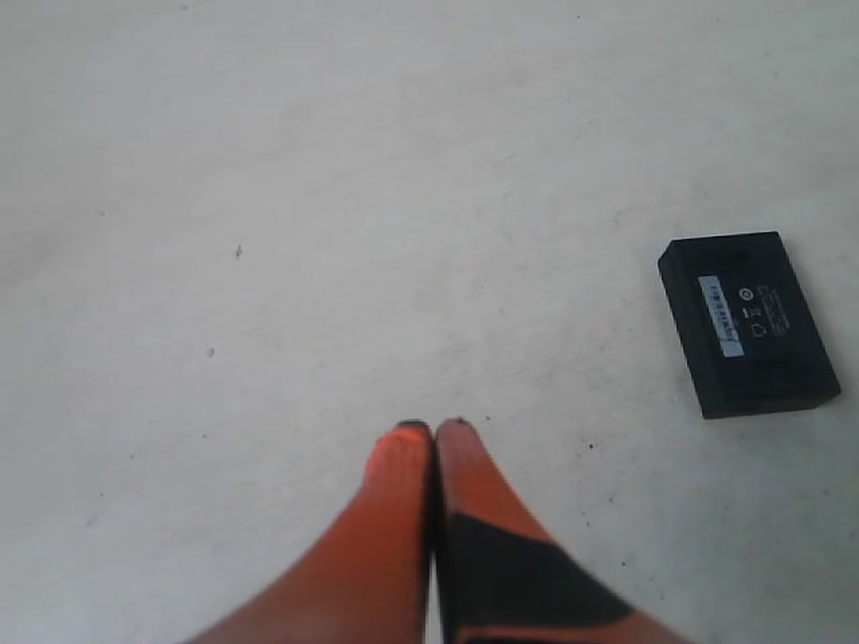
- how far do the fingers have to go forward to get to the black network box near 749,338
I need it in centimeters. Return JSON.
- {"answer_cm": 17.0}
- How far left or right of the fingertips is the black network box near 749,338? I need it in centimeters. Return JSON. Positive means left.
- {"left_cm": -14.1}
